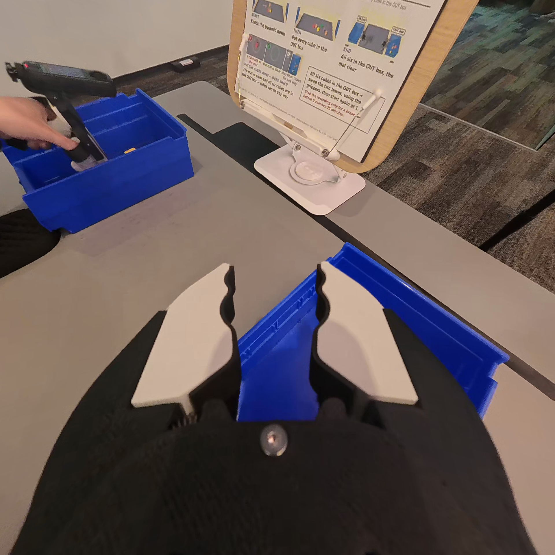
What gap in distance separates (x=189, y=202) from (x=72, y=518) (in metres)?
0.51

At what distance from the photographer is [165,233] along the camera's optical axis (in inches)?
17.49

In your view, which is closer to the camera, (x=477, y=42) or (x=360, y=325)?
(x=360, y=325)

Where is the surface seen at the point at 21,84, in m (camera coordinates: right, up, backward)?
(-2.052, 1.549, -1.867)

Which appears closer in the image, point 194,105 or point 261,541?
point 261,541

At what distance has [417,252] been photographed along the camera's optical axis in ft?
1.42

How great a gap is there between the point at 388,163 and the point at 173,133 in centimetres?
171.1

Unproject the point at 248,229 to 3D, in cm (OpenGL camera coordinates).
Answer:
(-5.6, 9.2, -45.2)

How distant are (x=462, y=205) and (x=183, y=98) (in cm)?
170.5

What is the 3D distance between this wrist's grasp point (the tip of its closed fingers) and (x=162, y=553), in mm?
121

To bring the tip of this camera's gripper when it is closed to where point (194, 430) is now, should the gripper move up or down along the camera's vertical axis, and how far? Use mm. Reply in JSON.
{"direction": "down", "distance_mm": 40}

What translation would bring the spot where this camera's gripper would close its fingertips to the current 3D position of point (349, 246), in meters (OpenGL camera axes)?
(0.097, 0.035, -0.163)

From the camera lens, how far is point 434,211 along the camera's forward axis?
1488mm

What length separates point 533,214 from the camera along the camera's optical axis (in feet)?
2.10

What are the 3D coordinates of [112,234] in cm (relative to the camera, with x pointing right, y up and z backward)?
(-31.3, 8.1, -44.1)

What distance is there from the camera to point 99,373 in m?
0.32

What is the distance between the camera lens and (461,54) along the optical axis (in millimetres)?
2845

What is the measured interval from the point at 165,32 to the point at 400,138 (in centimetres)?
246.7

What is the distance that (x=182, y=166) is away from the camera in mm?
488

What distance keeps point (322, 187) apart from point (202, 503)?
1.764ft

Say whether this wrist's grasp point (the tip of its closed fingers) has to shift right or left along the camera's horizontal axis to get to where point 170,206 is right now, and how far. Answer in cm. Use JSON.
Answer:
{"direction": "left", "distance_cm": 21.8}

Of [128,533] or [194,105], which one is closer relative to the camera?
[128,533]

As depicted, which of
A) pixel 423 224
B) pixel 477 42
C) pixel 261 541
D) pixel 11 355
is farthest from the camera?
pixel 477 42

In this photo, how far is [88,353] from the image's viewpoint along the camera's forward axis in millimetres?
334

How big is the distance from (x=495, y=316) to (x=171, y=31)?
342.9 centimetres

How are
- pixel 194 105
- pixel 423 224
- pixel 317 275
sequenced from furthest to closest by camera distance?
pixel 194 105
pixel 423 224
pixel 317 275

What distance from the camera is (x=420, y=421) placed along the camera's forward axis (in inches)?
2.25
